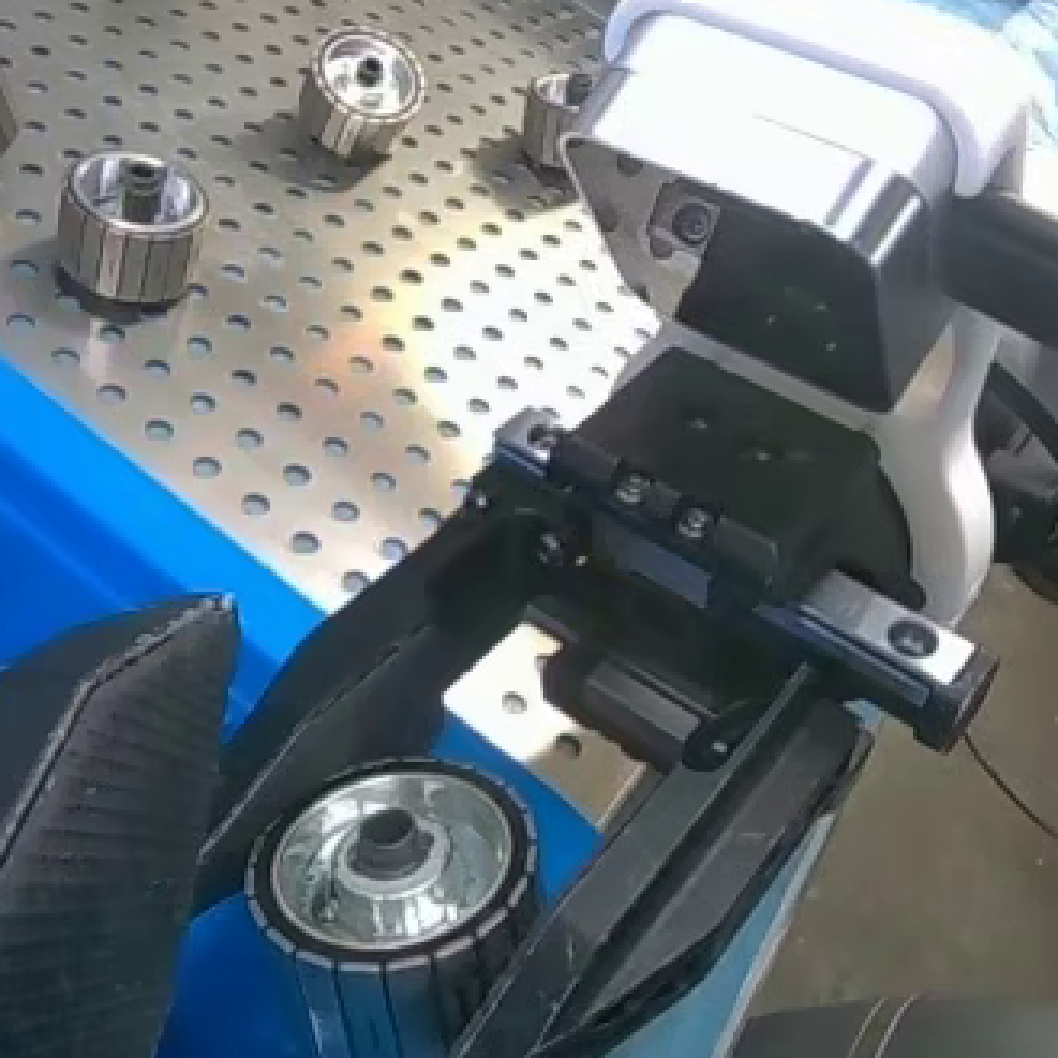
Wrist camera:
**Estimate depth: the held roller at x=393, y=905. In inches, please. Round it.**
~6 in

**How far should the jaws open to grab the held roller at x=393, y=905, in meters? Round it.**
~0.03 m

